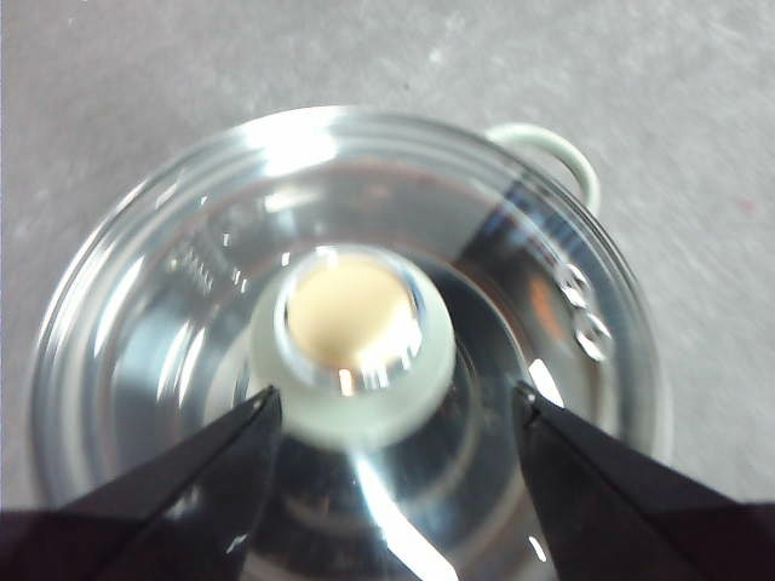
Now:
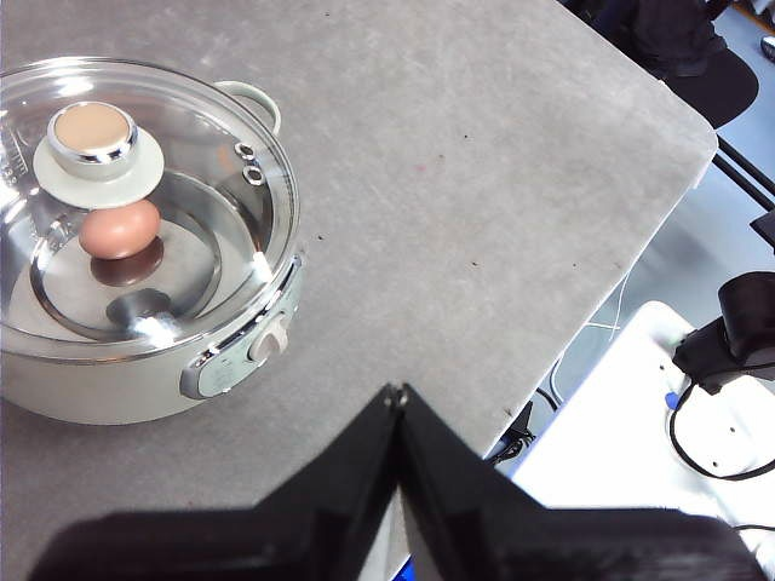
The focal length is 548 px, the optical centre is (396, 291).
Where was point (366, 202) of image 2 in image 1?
[667, 267]
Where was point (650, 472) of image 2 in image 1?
out of view
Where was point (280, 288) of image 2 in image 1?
hidden
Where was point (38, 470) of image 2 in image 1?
out of view
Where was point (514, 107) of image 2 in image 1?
out of view
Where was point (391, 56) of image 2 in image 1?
[691, 22]
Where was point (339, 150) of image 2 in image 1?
[623, 183]
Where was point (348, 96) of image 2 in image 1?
[631, 93]
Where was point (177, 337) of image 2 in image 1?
out of view
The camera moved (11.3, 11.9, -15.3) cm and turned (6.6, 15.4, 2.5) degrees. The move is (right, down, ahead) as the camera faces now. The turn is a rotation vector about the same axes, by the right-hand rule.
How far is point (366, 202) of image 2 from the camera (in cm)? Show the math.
In image 1: (667, 267)
Lens distortion: small
Corrected for the turn = (667, 267) rotated by (-6.6, -15.4, -2.5) degrees = (502, 322)
Parallax in x = 502 - 366 = 136 px
Pixels from centre = 502 - 396 = 106 px
Depth = (focal length × move right - pixels from centre × move ahead) / parallax = (548 × 11.3 - 106 × (-15.3)) / 136 = (6192.4 - (-1621.8)) / 136 = 7814.2 / 136 = 57.5 cm
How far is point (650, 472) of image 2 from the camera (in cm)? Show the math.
In image 1: out of view, so can't triangulate
Depth by eye ≈ 56.4 cm
